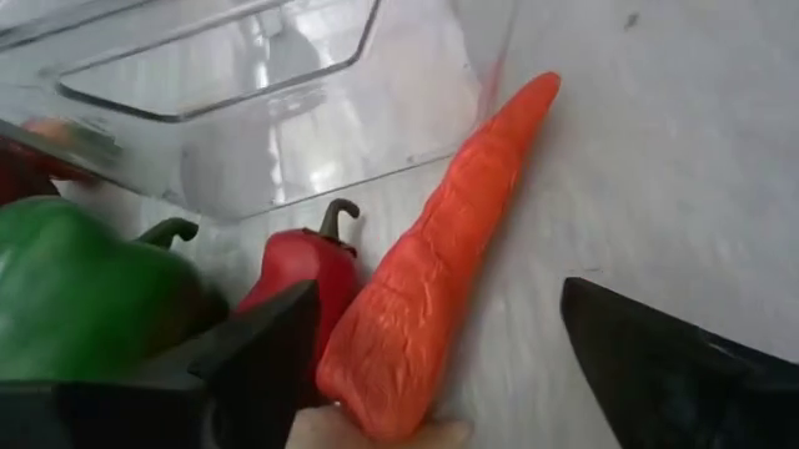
Prompt: With respect to the gripper's fingertips, which is closer: the long orange toy carrot at (437, 281) or the green toy bell pepper at (75, 293)?
Response: the long orange toy carrot

Prompt: vertically in the picture, does the dark curled stem at (331, 222) go down or up to reach the green toy bell pepper at (75, 293)?
Response: down

Prompt: gripper needs to line up with the dark curled stem at (331, 222). which way should it move sideways, left or right?
Response: left

